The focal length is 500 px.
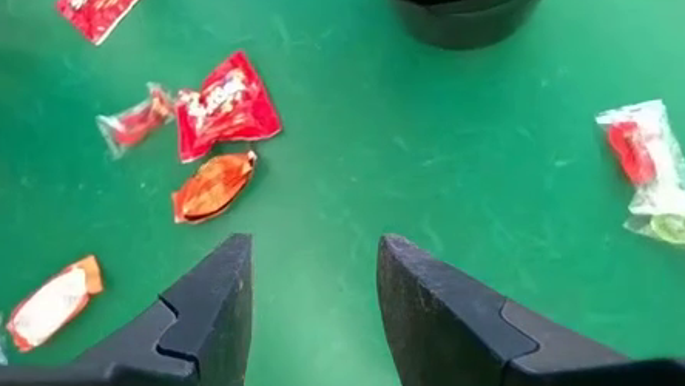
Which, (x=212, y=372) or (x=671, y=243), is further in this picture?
(x=671, y=243)

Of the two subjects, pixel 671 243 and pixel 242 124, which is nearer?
pixel 671 243

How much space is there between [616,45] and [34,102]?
47.0cm

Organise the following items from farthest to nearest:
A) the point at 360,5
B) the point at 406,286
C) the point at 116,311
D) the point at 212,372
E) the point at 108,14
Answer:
the point at 108,14
the point at 360,5
the point at 116,311
the point at 406,286
the point at 212,372

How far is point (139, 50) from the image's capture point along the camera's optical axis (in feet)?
1.378

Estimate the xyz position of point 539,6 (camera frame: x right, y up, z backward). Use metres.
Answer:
(0.140, 0.134, -0.376)

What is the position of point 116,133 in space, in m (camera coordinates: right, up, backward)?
(-0.184, 0.048, -0.389)

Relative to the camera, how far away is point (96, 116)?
1.354 feet

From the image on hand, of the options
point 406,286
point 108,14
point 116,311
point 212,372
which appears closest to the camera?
point 212,372

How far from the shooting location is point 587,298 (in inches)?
12.98

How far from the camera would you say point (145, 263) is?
37.6 cm

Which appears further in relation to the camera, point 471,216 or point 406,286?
point 471,216

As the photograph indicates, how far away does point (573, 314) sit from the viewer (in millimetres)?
329

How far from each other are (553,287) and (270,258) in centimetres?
18.6

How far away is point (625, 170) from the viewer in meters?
0.339

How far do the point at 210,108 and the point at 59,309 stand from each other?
192 mm

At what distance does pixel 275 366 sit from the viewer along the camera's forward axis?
34.6cm

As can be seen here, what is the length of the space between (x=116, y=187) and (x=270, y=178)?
13.2 centimetres

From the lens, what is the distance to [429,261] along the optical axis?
0.093 metres

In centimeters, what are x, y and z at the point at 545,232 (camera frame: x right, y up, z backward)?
(12.9, -2.5, -34.2)

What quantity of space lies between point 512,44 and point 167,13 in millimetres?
285

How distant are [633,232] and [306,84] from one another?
0.790ft

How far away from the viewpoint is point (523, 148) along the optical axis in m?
0.356
